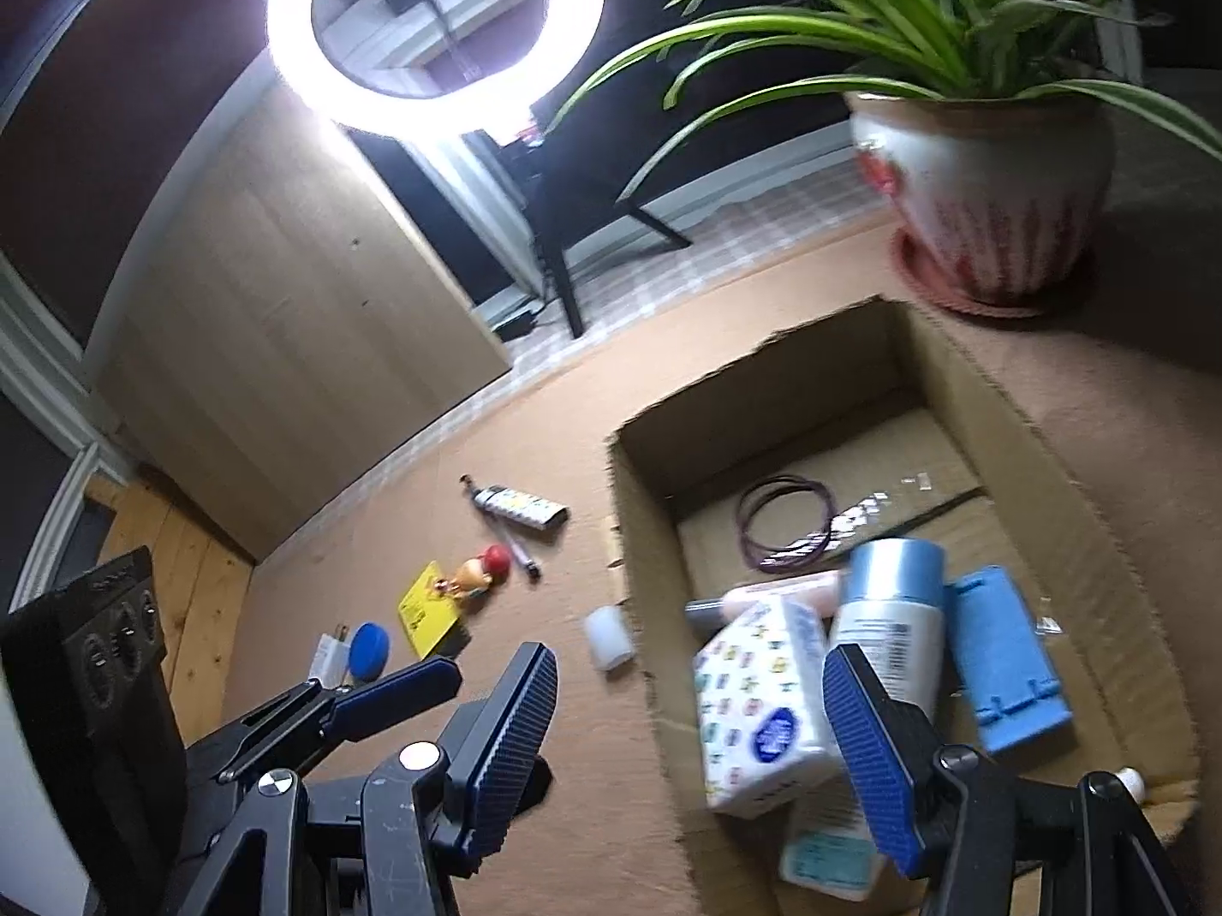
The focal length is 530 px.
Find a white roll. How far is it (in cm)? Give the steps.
Location: (610, 636)
Edges: (602, 607), (616, 669)
Size in pixels = sqrt((616 - 602)^2 + (669 - 607)^2) = 64 px
Actual size: about 3.4 cm
Depth = focal length * actual size / size in pixels = 530 * 3.4 / 64 = 28.2 cm
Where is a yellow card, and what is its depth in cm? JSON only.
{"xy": [429, 605], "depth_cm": 36.5}
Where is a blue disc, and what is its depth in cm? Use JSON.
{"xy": [371, 648], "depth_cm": 35.9}
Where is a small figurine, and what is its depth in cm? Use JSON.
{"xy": [479, 571], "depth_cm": 33.9}
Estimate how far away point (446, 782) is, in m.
0.07
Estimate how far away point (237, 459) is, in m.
0.50
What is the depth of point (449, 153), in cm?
39.1
